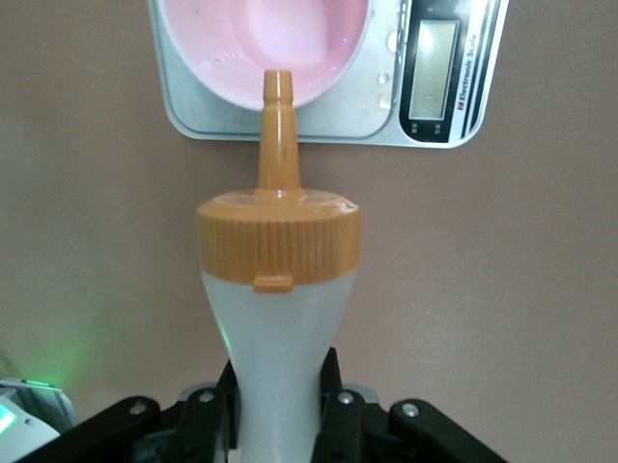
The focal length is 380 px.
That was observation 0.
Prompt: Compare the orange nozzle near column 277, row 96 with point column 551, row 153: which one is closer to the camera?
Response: the orange nozzle near column 277, row 96

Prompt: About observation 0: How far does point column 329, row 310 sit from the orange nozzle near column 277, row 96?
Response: roughly 63 millimetres

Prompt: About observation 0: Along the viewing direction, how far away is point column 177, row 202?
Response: roughly 308 millimetres

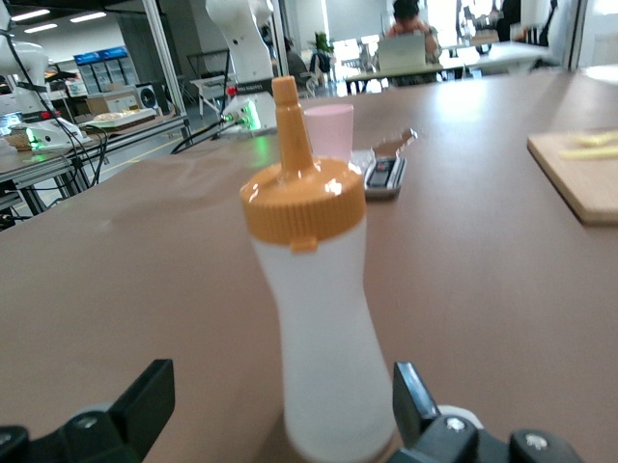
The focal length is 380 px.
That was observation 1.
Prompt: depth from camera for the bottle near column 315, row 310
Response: roughly 133 millimetres

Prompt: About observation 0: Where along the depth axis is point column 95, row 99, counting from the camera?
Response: roughly 277 millimetres

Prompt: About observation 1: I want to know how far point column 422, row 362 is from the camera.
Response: roughly 260 millimetres

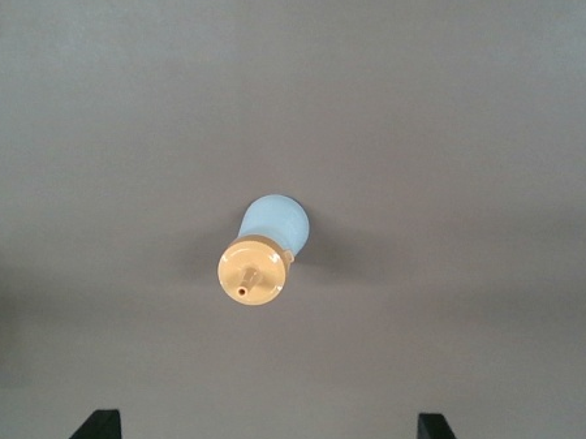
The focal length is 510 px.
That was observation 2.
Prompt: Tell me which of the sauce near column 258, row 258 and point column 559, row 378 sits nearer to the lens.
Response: the sauce near column 258, row 258

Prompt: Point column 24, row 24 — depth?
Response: roughly 521 millimetres

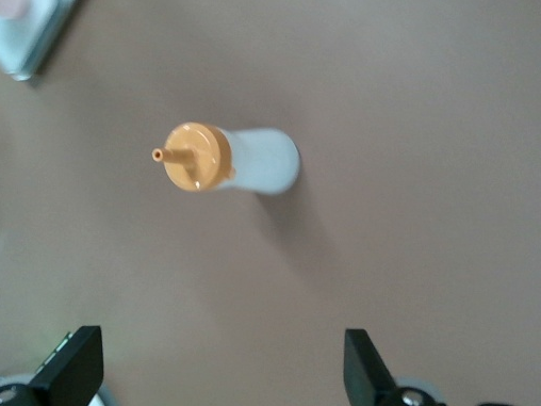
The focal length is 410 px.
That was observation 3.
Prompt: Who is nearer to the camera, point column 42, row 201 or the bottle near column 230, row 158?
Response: the bottle near column 230, row 158

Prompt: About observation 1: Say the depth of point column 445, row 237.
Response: roughly 412 millimetres

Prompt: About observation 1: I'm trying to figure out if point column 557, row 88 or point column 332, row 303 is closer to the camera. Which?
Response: point column 332, row 303

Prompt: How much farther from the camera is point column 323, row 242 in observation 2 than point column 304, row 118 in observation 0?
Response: 312 millimetres

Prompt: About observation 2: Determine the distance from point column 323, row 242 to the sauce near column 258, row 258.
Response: roughly 167 millimetres

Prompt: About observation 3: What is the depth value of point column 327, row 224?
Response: roughly 437 millimetres

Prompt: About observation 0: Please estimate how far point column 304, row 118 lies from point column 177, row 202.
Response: roughly 141 millimetres

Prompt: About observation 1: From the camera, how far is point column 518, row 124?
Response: roughly 805 millimetres

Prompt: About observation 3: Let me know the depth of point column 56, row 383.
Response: roughly 115 millimetres

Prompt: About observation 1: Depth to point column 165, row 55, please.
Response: roughly 1872 millimetres

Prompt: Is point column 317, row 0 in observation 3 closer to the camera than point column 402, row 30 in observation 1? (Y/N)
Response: Y

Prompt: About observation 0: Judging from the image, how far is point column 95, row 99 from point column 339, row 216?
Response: roughly 203 millimetres

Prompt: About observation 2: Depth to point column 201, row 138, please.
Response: roughly 528 millimetres

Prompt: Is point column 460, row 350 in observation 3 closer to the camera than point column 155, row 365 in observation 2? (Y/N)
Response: Y

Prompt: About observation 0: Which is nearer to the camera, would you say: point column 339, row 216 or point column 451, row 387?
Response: point column 339, row 216

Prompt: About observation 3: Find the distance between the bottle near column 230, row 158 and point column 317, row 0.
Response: roughly 221 millimetres

